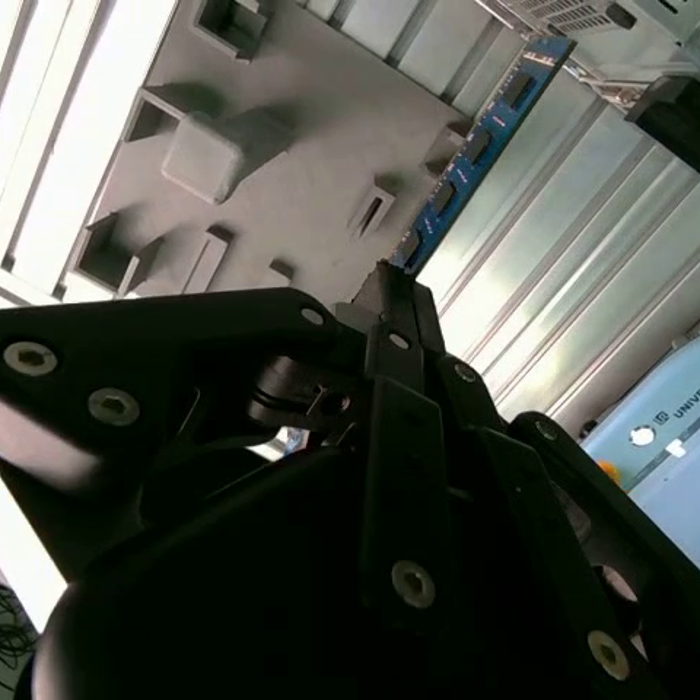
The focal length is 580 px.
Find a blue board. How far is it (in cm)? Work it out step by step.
Position in the image: (543, 57)
Edges: (403, 267), (556, 38)
Size in the image = sqrt((556 - 403)^2 + (267 - 38)^2) = 275 px
Physical size: about 8.3 cm
Depth = focal length * physical size / size in the image = 580 * 8.3 / 275 = 17.5 cm
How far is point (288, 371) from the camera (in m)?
0.105
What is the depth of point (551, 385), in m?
0.429
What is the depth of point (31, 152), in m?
0.374
